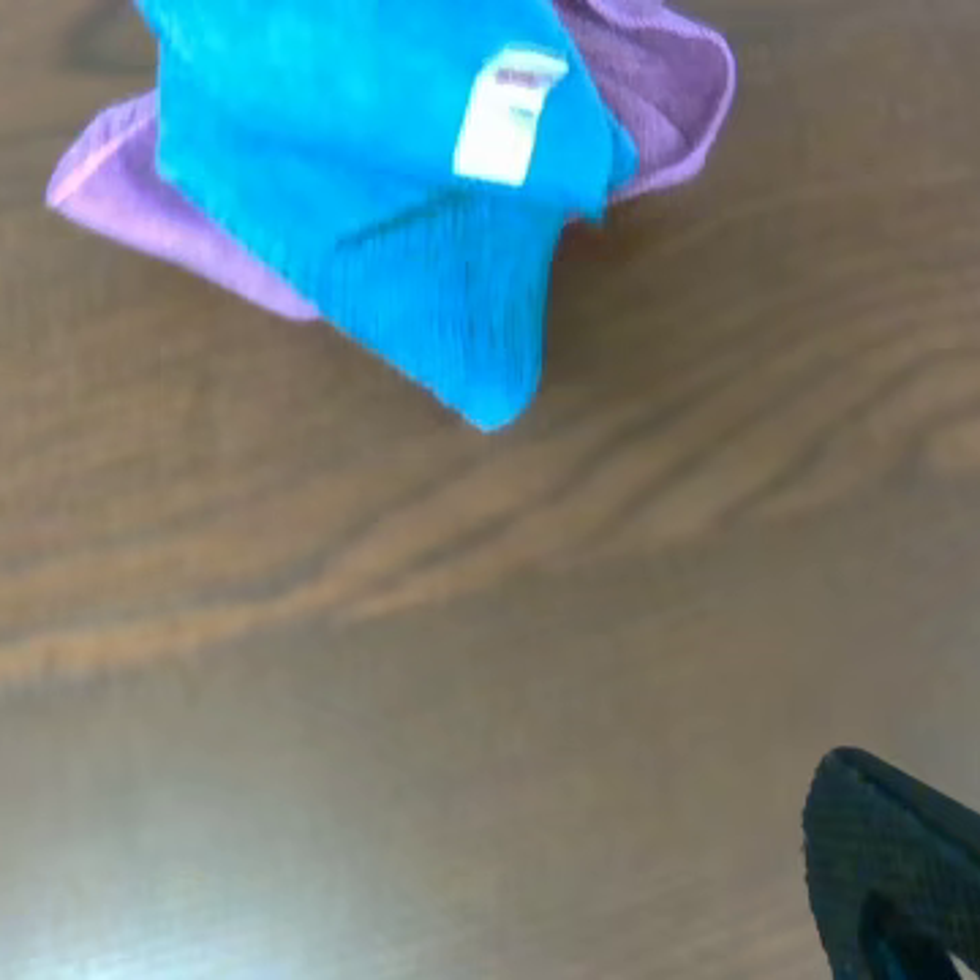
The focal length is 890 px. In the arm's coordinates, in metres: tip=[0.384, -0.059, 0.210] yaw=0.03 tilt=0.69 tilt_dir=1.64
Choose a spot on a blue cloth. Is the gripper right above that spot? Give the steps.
Blue cloth: pixel (314, 85)
Where the gripper would land: (392, 748)
Gap right in the image ≈ -0.022 m
Gap up in the image ≈ 0.182 m
Image right, in the arm's axes = (cos(yaw), sin(yaw)) = (cos(0.03), sin(0.03)) = (1.000, 0.030)
Image up, in the arm's axes = (-sin(yaw), cos(yaw)) = (-0.030, 1.000)
Move = gap right * image right + gap up * image up = -0.022 * (1.000, 0.030) + 0.182 * (-0.030, 1.000) = (-0.027, 0.181) m
Goal = tip + move = (0.384, -0.059) + (-0.027, 0.181) = (0.357, 0.122) m
Length of the move = sqrt((-0.027)^2 + 0.181^2) = 0.183 m
Lined up (within 0.02 m)? 0.183 >= 0.02, so no
